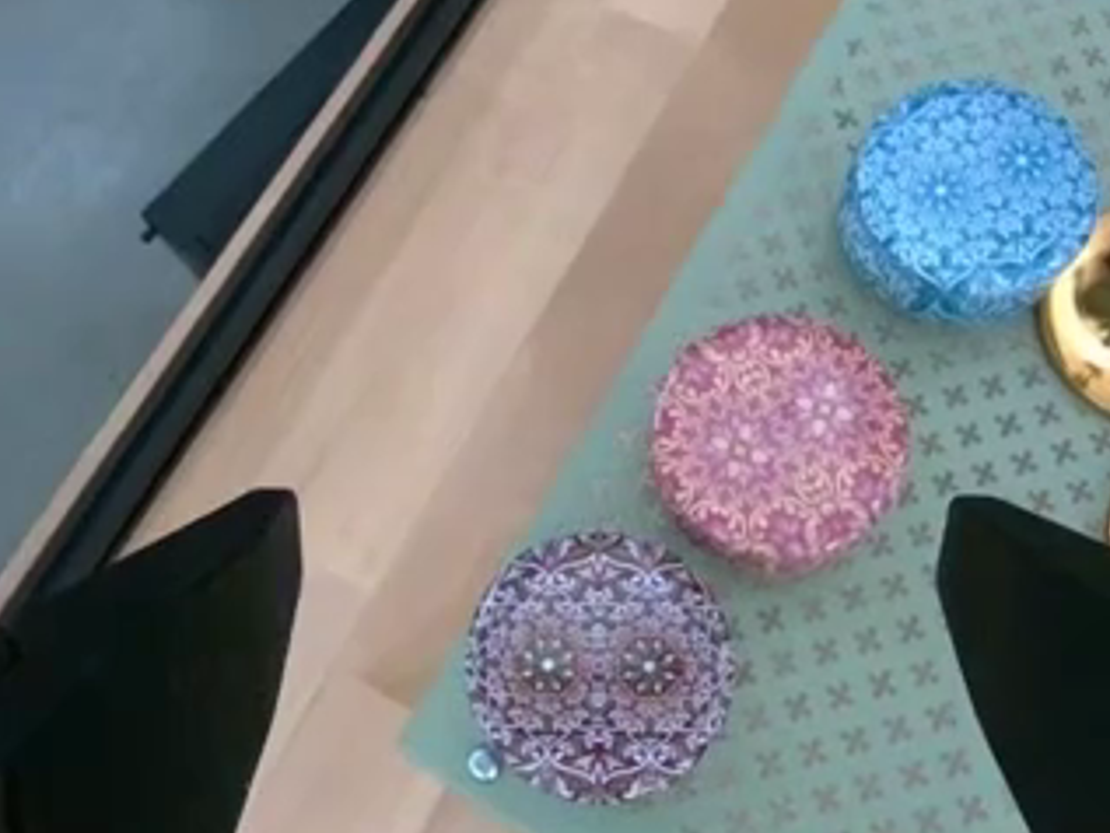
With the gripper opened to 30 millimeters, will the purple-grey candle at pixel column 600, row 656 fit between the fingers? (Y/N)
N
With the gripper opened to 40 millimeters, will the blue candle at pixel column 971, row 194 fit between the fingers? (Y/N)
N
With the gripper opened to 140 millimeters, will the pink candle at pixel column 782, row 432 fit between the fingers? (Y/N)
Y
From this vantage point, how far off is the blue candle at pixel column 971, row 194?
about 296 millimeters
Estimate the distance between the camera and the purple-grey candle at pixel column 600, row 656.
about 265 millimeters
